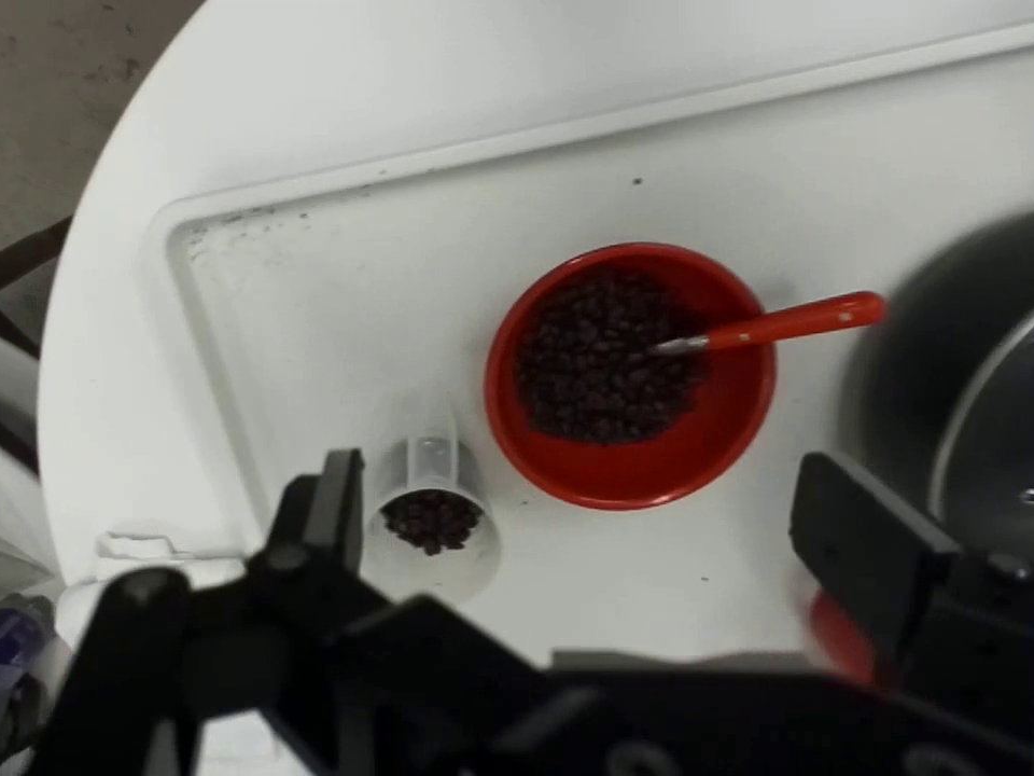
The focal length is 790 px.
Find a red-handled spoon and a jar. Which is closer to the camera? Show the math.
Red-handled spoon: at (797, 319), depth ≈ 41.4 cm
Jar: at (431, 462), depth ≈ 47.1 cm
Comparison: 41.4 < 47.1
Answer: red-handled spoon
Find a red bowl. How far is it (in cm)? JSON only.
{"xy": [597, 474], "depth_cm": 49.3}
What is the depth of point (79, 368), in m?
0.516
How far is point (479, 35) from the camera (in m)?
0.435
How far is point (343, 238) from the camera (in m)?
0.475
